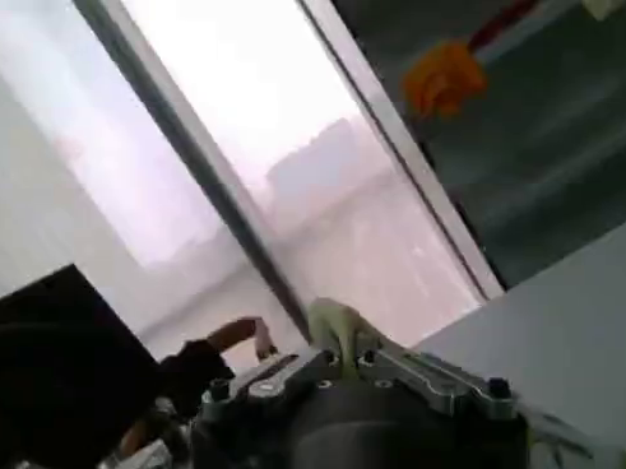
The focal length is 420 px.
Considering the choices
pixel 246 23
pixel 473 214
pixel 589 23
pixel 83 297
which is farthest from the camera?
pixel 246 23

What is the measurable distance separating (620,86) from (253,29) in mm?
1267

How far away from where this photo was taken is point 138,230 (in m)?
1.819

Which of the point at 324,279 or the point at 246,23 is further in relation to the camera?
the point at 324,279

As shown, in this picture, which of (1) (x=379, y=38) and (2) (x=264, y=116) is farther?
(2) (x=264, y=116)

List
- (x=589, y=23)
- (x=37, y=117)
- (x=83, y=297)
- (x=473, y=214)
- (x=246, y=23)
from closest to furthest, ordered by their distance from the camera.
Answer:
(x=83, y=297), (x=473, y=214), (x=589, y=23), (x=246, y=23), (x=37, y=117)

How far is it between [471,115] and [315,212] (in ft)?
2.232

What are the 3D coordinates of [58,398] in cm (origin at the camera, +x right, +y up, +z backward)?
(-42.3, -27.2, -69.6)

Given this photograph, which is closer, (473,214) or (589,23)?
(473,214)

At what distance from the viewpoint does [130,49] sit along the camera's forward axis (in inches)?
65.49

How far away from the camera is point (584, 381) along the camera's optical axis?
36.4 cm

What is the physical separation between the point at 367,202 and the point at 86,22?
1.311 m

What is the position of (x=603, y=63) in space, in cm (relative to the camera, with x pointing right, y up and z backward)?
(92.4, 54.5, -131.7)

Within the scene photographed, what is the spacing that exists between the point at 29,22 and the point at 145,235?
3.093 ft

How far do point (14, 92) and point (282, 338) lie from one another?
1.511 meters

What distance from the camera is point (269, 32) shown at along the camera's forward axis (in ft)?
5.153

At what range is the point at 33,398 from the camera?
67.2 centimetres

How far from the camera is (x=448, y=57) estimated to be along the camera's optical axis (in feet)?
3.341

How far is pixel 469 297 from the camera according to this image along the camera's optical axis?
170.0 cm

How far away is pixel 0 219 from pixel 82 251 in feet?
1.252

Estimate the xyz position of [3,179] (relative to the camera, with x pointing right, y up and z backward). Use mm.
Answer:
(-1329, 237, -1815)

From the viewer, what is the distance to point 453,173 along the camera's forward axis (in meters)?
1.421

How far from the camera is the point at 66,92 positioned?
172.3cm
